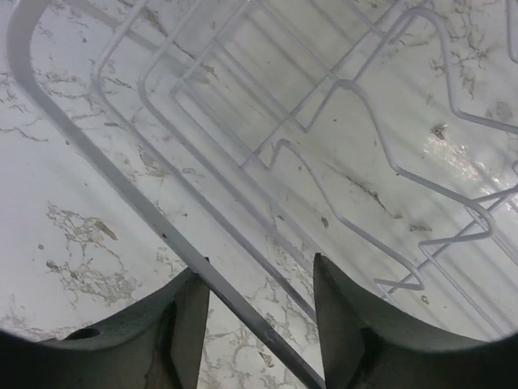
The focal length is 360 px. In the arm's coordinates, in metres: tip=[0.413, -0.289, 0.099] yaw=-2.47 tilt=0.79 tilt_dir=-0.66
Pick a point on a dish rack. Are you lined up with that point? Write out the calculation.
Dish rack: pixel (253, 81)
Going straight down, the gripper lands at: (293, 232)
Offset right in the picture ≈ -0.025 m
Offset up in the picture ≈ 0.095 m
Picture right, in the arm's axes = (cos(yaw), sin(yaw)) = (cos(-2.47), sin(-2.47)) = (-0.783, -0.622)
Picture up, in the arm's axes = (-sin(yaw), cos(yaw)) = (0.622, -0.783)
Move = offset right × picture right + offset up × picture up = -0.025 × (-0.783, -0.622) + 0.095 × (0.622, -0.783) = (0.079, -0.059) m
Goal = tip + move = (0.413, -0.289) + (0.079, -0.059) = (0.492, -0.348) m
Distance to move = √(0.079² + (-0.059)²) = 0.099 m
Lined up (within 0.02 m)? 0.099 ≥ 0.02, so no
